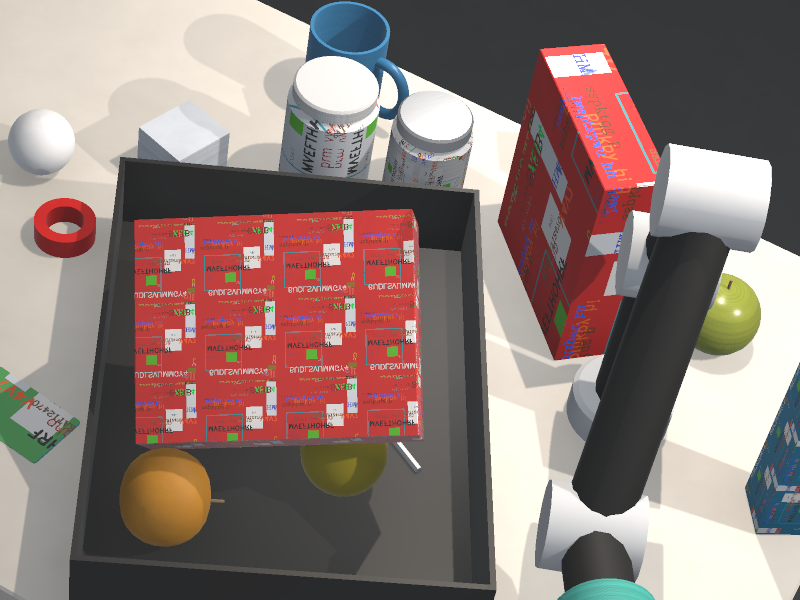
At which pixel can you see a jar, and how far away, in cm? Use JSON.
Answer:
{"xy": [330, 119], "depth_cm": 166.6}

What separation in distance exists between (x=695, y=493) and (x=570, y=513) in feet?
0.77

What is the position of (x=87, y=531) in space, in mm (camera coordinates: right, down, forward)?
(-233, 172, 1502)

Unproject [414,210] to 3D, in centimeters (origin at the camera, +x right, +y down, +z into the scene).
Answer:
(1.2, -7.6, 170.7)

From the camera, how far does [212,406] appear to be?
57.09 inches

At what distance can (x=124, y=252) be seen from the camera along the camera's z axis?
5.551 feet

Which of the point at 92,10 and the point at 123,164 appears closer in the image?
the point at 123,164

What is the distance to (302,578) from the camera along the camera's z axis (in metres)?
1.42

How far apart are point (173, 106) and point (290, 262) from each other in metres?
0.41

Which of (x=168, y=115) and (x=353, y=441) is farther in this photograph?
(x=168, y=115)

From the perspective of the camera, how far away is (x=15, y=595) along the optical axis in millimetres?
1461

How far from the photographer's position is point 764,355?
67.54 inches

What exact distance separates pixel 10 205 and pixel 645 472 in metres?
0.62

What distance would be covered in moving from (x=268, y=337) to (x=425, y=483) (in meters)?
0.20

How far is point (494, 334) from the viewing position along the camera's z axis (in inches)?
66.55

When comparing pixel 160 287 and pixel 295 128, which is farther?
pixel 295 128

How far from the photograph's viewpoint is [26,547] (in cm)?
148.9

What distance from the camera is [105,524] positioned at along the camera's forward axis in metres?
1.51

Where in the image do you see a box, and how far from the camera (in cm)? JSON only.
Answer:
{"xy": [575, 194], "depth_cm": 158.9}
